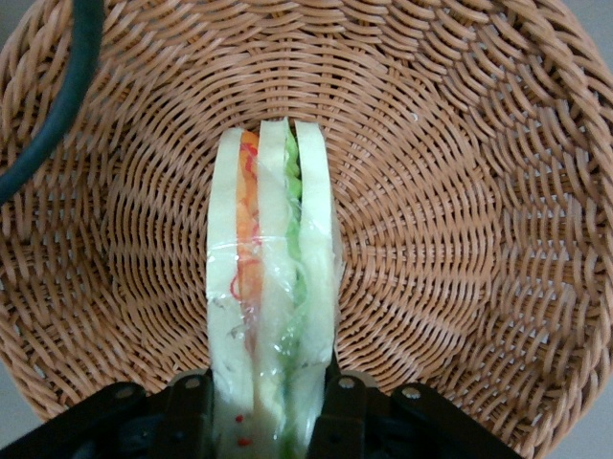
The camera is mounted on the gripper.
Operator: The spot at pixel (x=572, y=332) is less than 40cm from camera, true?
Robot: yes
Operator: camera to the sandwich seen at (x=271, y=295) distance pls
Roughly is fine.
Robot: Estimated at 13cm.
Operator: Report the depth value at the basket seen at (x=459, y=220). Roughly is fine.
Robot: Maybe 19cm.
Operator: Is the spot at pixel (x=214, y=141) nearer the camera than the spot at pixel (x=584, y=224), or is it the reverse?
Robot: The nearer one is the spot at pixel (x=584, y=224).
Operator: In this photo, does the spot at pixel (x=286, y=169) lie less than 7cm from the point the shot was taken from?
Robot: no
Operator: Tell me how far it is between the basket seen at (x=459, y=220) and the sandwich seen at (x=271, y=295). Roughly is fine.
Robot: approx 11cm
